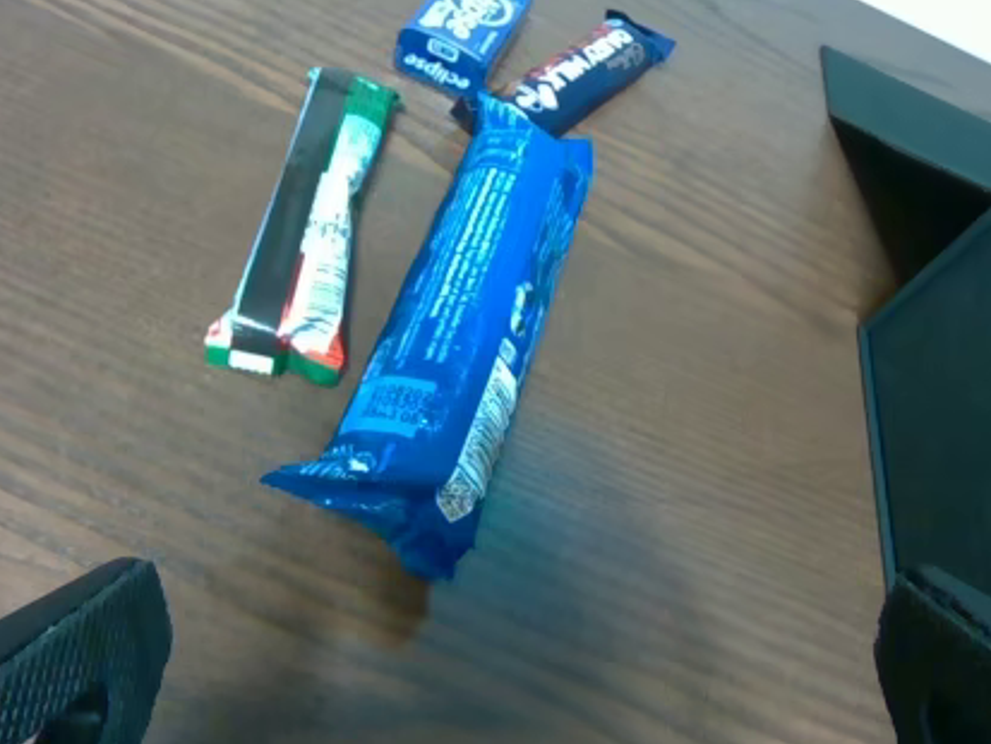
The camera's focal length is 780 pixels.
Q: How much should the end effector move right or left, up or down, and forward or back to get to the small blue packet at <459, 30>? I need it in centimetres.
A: Left: 2.4 cm; up: 4.1 cm; forward: 28.0 cm
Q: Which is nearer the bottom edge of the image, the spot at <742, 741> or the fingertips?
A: The spot at <742, 741>
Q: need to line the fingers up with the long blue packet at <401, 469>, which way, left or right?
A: Left
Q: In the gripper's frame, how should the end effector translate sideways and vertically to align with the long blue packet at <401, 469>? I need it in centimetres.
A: Left: 2.7 cm; down: 4.0 cm
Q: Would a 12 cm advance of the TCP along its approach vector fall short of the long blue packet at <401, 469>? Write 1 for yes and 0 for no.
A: 0
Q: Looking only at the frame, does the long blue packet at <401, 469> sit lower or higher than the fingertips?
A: Higher
